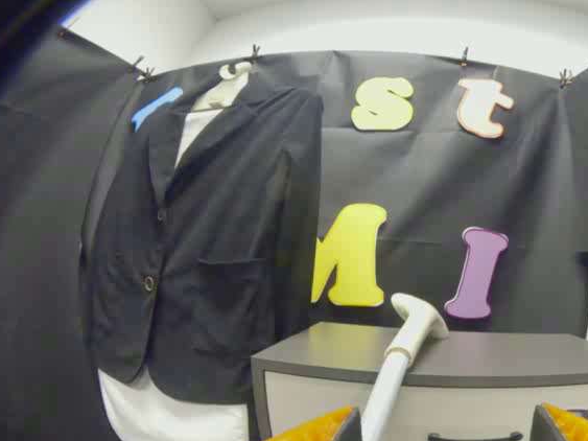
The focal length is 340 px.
Query: depth from camera for the dark handle near column 475, row 440
[centimeters]
Result: Approx. 25.9 centimetres
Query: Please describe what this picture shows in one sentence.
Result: A dark jacket over a white garment hangs before a black cloth backdrop decorated with colourful letters, beside a grey cabinet and a white wand-like tool with a flared head.
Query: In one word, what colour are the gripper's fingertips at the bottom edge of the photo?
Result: Orange
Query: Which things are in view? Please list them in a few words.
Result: Jacket, white garment, letters, black cloth, cabinet, white wand, gripper fingertips
Query: In terms of distance from the camera, by what margin does the dark suit jacket near column 202, row 245 exceed the white garment steamer wand near column 390, row 389? [centimeters]
Result: Approx. 24.8 centimetres
